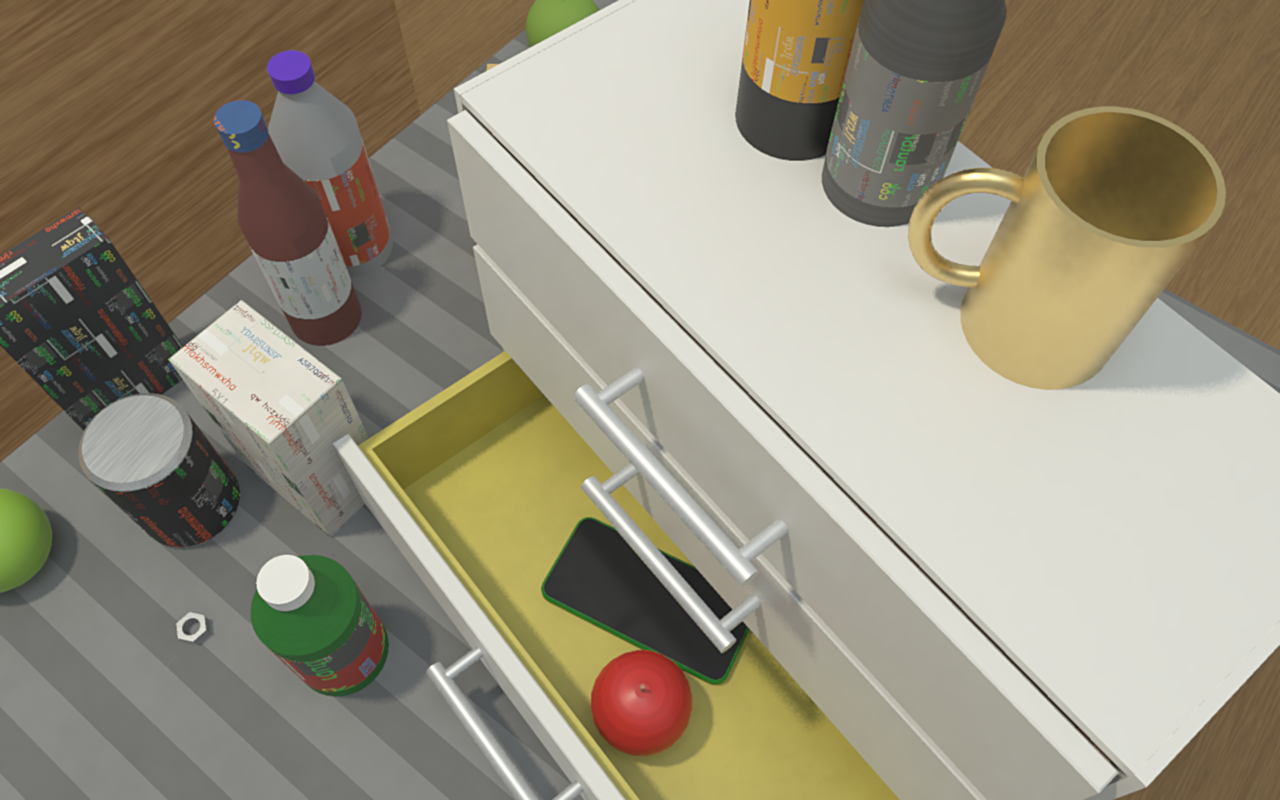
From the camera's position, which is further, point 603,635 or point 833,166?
point 603,635

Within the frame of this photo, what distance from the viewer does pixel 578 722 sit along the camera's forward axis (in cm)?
62.7

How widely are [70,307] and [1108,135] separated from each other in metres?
0.654

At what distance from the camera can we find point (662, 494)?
0.495 m

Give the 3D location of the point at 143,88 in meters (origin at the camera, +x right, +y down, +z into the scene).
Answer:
(-0.551, -0.346, 1.146)

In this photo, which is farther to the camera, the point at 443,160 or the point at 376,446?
the point at 443,160

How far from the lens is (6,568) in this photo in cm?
71.2

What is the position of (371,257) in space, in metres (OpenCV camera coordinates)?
(-0.230, -0.122, 0.884)

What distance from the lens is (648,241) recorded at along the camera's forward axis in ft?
1.644

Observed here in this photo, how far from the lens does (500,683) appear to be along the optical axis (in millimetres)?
699

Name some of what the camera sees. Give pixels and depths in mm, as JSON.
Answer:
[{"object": "phone", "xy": [638, 600], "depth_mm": 739}, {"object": "nut", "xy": [188, 623], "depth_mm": 739}]

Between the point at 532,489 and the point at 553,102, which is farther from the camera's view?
the point at 532,489

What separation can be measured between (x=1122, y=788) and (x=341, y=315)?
65.4cm

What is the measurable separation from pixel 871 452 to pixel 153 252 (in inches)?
44.12

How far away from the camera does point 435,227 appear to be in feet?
3.030

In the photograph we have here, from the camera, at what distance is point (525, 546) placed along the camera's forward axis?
0.767m

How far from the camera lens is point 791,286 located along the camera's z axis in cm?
48.9

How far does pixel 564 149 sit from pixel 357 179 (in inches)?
13.33
